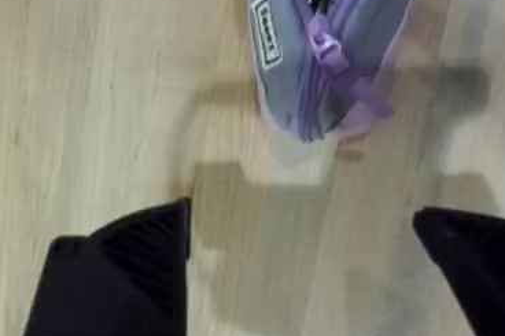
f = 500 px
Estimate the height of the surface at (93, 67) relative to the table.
0.0 cm
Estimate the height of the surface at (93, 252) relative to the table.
22.9 cm
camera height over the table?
34.2 cm
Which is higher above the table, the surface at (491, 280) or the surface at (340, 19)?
The surface at (491, 280)
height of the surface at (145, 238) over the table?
21.4 cm
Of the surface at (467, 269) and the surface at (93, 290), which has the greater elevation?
The surface at (93, 290)
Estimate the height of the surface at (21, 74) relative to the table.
0.0 cm
